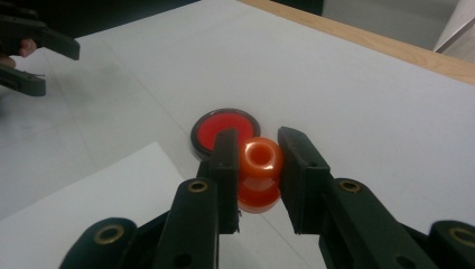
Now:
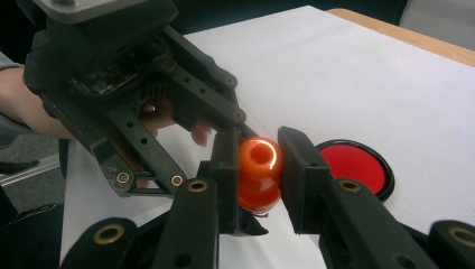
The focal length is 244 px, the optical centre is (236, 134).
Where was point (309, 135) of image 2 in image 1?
[203, 110]
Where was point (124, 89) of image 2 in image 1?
out of view
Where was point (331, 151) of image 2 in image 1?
[215, 120]
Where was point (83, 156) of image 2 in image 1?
out of view
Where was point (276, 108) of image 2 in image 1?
[177, 91]
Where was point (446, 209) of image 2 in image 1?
hidden
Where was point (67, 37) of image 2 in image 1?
out of view
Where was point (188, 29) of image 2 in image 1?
[100, 27]
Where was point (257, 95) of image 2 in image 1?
[161, 82]
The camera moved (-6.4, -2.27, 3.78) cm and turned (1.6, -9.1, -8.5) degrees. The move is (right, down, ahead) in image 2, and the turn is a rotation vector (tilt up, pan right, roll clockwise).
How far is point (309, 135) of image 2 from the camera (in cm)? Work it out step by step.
In image 1: (203, 110)
Lens distortion: small
Without the rotation = (203, 110) rotated by (-1.6, 9.1, 8.5) degrees = (245, 115)
Parallax in x = 245 - 309 = -64 px
Pixels from centre = 245 - 236 = 9 px
Depth = (focal length * move right - pixels from centre * move ahead) / parallax = (244 * (-6.4) - 9 * 3.78) / (-64) = (-1561.6 - 34.02) / (-64) = -1595.62 / (-64) = 24.9 cm
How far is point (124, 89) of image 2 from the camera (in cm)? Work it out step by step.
In image 1: out of view, so can't triangulate
Depth: about 11.5 cm
